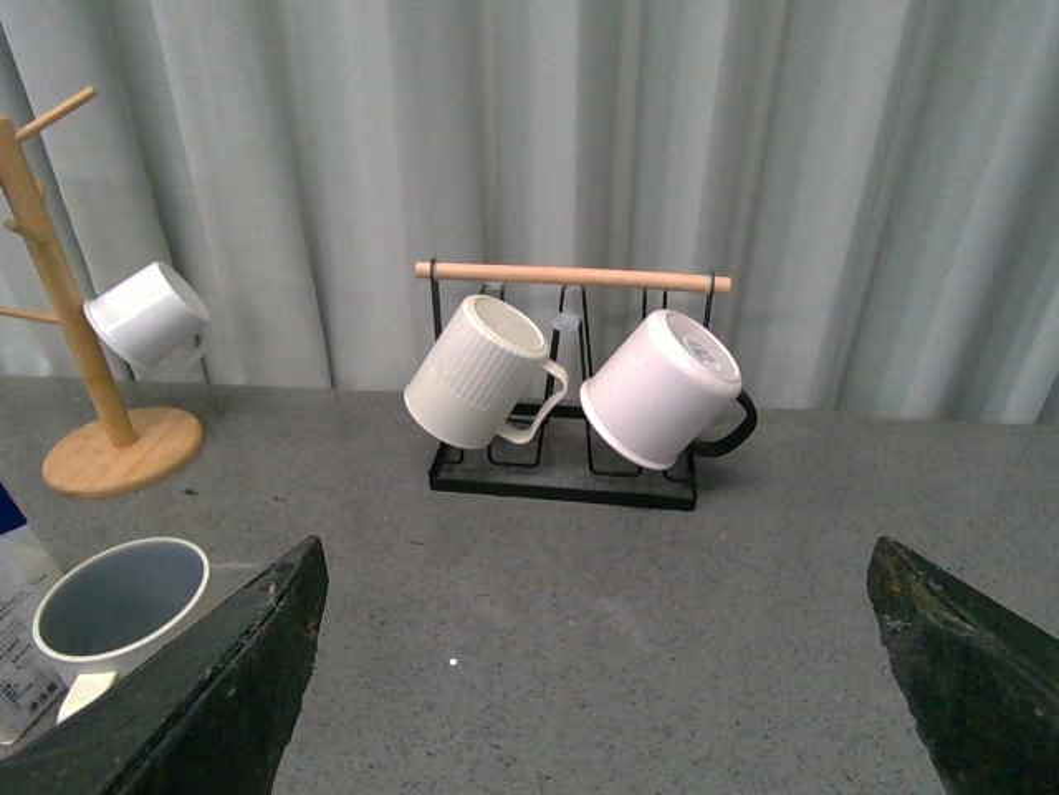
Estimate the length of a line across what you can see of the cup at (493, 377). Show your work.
Real span ≈ 11.3 cm
Opposite edges: (450, 443), (531, 321)
Span in the image = √((531 - 450)² + (443 - 321)²) = 146 px
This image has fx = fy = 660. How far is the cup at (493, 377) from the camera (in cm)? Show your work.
Depth = focal length · real span / span in the image = 660 · 11.3 / 146 = 51.1 cm
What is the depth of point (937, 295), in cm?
61.7
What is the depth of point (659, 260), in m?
0.642
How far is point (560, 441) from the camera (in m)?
0.624
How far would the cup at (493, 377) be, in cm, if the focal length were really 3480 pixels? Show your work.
Depth = focal length · real span / span in the image = 3480 · 11.3 / 146 = 269.3 cm
